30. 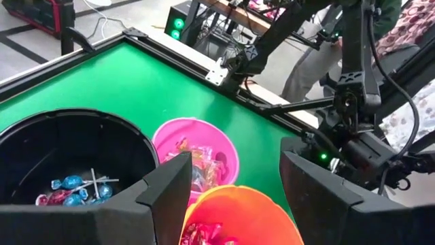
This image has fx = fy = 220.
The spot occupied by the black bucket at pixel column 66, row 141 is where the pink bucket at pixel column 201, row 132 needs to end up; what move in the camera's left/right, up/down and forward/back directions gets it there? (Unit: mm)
187 millimetres left, then 9 millimetres down, then 98 millimetres back
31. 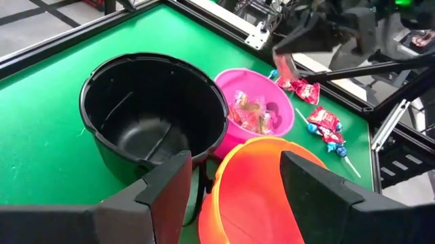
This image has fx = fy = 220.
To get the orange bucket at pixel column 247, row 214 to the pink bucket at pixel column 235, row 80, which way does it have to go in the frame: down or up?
up
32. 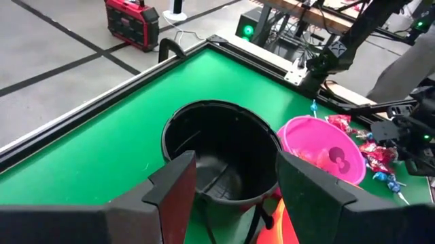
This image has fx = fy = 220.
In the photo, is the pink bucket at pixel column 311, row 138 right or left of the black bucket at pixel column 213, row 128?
right
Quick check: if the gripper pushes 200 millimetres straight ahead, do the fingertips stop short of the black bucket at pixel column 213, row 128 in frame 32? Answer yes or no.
yes
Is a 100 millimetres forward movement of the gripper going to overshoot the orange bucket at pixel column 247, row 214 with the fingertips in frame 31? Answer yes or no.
no
